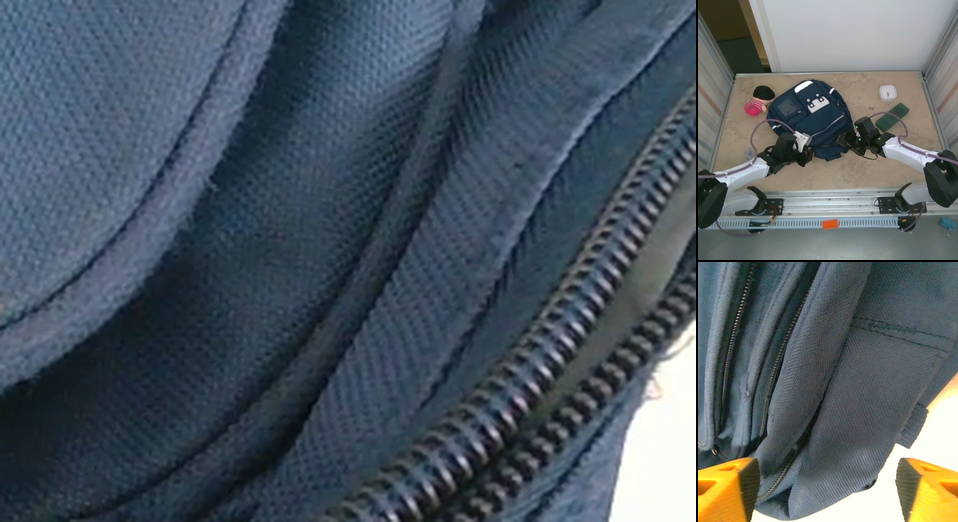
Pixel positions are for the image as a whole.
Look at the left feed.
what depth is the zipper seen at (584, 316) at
3.1 inches.
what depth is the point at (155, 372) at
3.9 inches.
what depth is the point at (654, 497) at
8.1 inches.
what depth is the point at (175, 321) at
4.0 inches.
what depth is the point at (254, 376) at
4.0 inches.
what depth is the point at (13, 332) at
3.3 inches.
